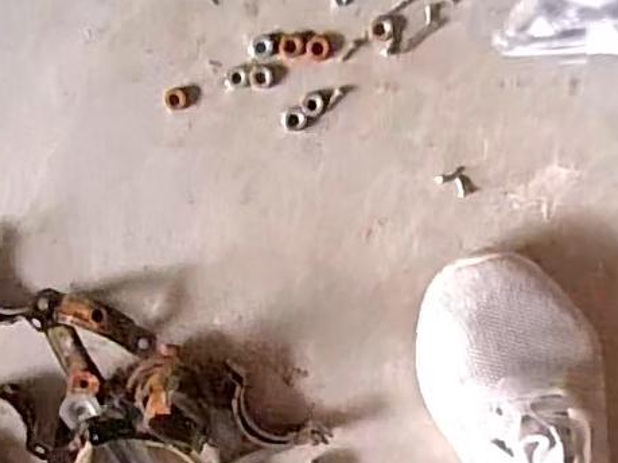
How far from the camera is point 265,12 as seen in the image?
0.488 meters

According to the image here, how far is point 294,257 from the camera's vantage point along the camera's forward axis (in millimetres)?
501

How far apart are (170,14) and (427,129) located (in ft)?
0.571

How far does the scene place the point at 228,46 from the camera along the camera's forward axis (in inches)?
19.07

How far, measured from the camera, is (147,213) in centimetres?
48.5

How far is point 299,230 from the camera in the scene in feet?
1.640

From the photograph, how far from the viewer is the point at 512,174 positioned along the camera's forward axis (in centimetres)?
51.7

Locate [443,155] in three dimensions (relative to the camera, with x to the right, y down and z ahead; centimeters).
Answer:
(7.9, -4.5, 50.9)

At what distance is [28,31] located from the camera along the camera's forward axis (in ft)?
1.546

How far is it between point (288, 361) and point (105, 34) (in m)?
0.238

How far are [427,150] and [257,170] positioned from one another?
0.344 feet

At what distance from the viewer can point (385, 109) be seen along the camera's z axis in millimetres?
501

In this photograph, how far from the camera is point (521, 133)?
51.6cm

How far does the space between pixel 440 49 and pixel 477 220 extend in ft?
0.351

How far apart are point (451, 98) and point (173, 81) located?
0.171 metres

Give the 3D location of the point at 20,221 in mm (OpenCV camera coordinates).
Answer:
(-184, -8, 471)

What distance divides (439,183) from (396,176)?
27mm

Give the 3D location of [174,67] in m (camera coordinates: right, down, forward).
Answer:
(-0.085, -0.101, 0.482)
